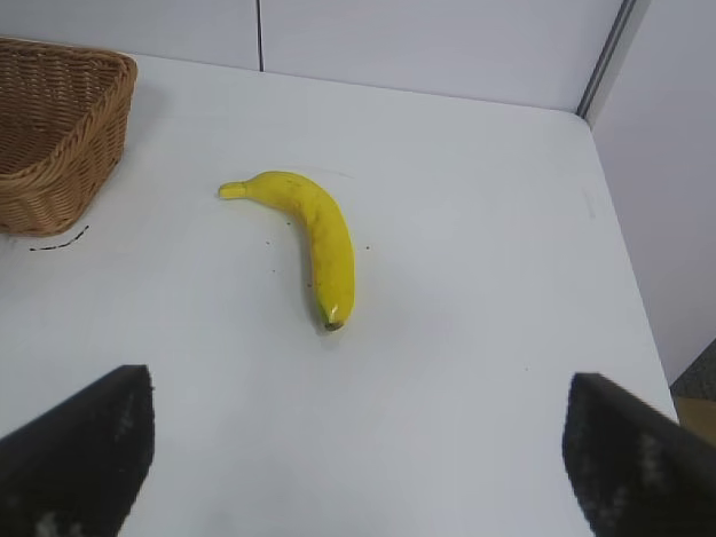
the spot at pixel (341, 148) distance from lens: 60.9 cm.
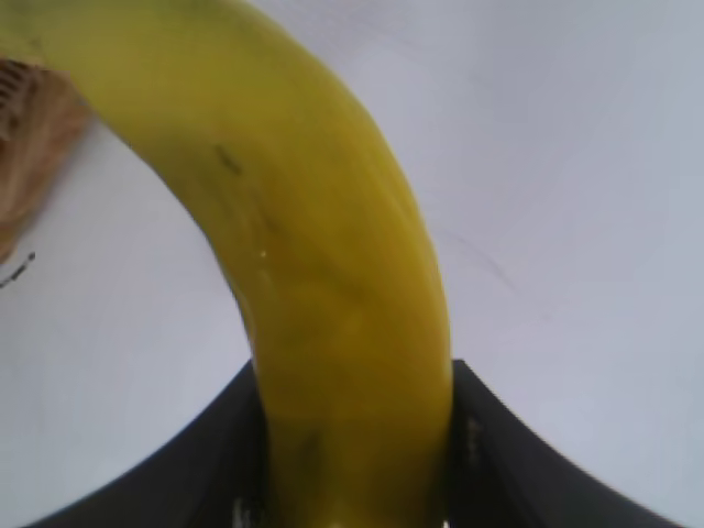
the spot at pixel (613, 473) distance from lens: 34.0 cm.
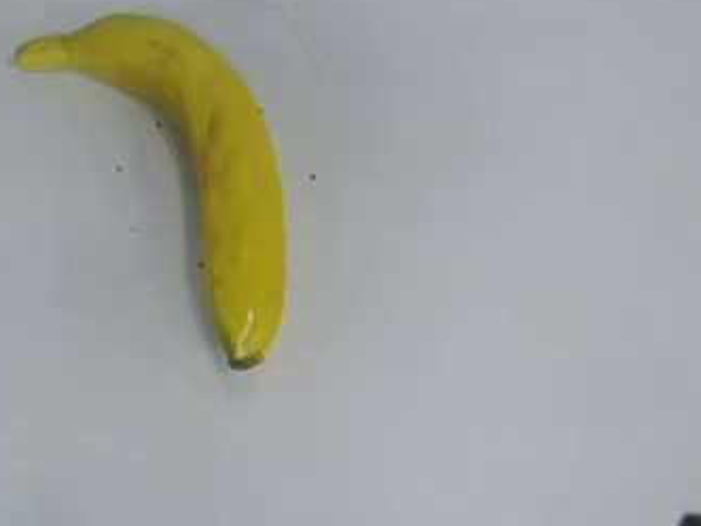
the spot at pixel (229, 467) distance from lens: 42.6 cm.
